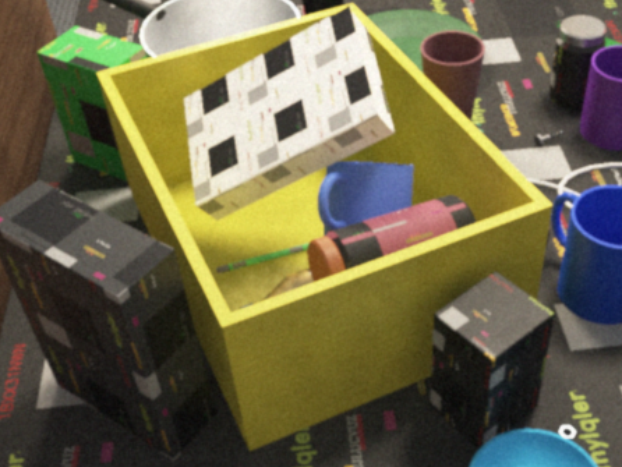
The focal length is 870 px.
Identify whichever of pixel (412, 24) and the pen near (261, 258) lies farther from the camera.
pixel (412, 24)
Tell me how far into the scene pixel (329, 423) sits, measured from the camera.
79.5 cm
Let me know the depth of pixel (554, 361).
82.6 cm
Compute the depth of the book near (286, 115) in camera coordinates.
82.8 cm
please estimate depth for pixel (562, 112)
111.9 cm
